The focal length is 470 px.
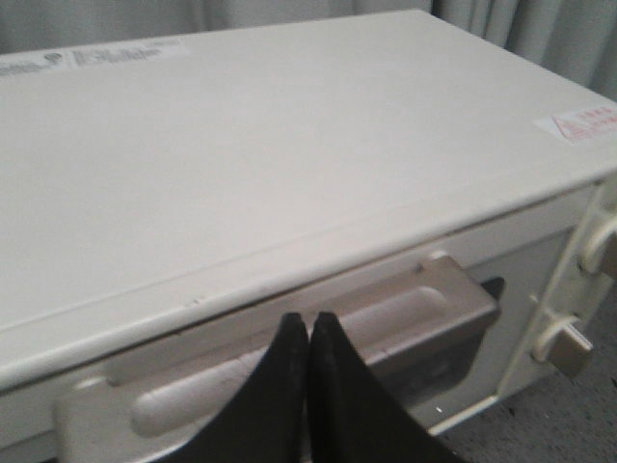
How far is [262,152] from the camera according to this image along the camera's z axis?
0.630 feet

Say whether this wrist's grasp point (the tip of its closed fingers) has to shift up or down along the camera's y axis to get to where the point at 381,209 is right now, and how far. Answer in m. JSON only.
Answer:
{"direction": "up", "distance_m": 0.034}

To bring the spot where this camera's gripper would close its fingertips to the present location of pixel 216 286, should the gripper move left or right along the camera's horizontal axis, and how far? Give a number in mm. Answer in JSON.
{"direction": "left", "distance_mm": 26}

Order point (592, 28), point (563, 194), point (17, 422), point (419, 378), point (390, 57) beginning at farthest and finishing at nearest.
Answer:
point (592, 28), point (390, 57), point (419, 378), point (563, 194), point (17, 422)

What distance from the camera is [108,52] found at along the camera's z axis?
0.891 feet

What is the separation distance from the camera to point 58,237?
14.8 centimetres

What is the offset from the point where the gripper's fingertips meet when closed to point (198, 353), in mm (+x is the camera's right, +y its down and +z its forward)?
(-32, 8, 22)

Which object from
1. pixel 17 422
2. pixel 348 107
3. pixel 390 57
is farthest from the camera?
pixel 390 57

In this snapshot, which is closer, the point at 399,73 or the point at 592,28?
the point at 399,73

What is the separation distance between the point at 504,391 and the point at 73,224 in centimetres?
26.3

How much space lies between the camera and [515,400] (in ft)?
1.107

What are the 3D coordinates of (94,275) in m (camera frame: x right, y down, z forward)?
(-0.061, 0.018, 0.136)

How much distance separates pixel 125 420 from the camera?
12.2 cm

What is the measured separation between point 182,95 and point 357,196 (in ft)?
0.371

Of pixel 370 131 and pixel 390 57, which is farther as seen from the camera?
pixel 390 57

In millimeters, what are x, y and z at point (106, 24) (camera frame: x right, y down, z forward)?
(-156, -144, 369)

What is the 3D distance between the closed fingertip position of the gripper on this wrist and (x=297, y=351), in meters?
0.026

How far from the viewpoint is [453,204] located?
0.170 meters

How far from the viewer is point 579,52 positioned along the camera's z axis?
621 millimetres

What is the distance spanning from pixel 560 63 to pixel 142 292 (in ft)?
2.154

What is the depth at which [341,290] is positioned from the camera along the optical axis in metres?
0.157

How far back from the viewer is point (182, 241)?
0.148 m

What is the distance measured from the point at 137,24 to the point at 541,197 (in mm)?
329

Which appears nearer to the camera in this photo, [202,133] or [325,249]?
[325,249]

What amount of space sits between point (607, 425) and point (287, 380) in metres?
0.338

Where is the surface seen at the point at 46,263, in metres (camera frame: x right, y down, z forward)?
(-0.076, 0.015, 0.139)

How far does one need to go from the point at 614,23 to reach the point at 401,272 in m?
0.625
